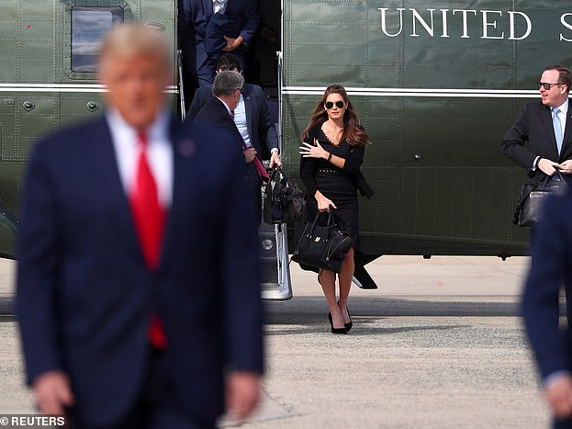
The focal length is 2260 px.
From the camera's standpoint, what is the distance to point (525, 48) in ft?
66.7

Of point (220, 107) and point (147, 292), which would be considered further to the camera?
point (220, 107)

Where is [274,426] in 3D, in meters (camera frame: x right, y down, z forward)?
(-0.06, 1.09, 11.63)

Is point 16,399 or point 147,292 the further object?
point 16,399

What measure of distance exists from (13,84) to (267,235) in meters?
2.60

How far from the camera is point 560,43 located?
20367mm

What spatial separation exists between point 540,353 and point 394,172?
14.3 meters

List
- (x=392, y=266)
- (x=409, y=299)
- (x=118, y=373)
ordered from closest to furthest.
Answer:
(x=118, y=373) < (x=409, y=299) < (x=392, y=266)

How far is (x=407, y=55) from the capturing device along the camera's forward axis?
20.2 metres

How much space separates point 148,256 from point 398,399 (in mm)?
7320

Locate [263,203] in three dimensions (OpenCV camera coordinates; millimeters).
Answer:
(-180, -90, 18511)

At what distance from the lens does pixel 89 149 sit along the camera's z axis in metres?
6.12

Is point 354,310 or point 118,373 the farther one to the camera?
point 354,310

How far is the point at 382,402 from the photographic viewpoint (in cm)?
1304

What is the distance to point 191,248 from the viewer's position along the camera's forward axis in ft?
20.0

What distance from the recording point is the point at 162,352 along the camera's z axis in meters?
6.05

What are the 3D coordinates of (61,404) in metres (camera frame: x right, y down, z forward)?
(-0.59, 0.50, 5.95)

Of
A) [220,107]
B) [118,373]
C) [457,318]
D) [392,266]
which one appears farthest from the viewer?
[392,266]

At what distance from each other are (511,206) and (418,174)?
0.95 m

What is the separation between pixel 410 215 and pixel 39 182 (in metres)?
14.7

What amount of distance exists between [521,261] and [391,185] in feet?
70.3

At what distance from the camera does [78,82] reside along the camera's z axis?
65.3 feet

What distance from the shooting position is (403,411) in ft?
41.3
